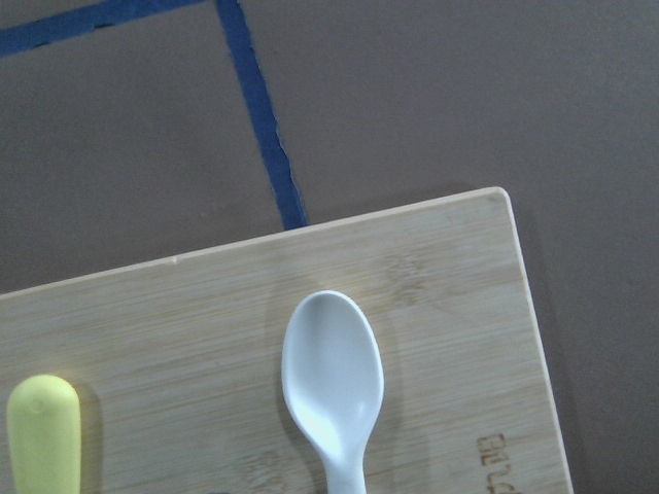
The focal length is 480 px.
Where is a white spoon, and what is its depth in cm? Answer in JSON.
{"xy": [333, 380], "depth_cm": 15.8}
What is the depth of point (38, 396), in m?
0.154
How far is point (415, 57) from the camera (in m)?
0.184
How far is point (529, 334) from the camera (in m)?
0.169
